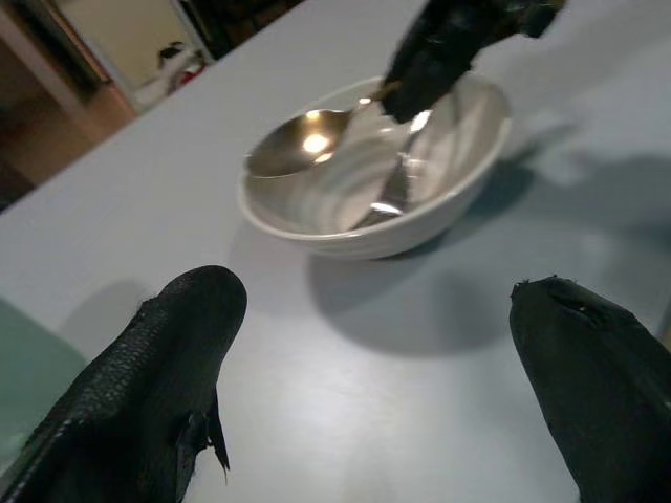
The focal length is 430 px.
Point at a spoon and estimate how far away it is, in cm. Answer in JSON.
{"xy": [306, 140], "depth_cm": 29.7}
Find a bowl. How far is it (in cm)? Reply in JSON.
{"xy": [310, 209], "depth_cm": 29.2}
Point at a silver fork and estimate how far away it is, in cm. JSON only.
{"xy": [392, 201], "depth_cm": 27.2}
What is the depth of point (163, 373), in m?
0.064
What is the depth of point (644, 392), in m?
0.060
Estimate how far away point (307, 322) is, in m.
0.259
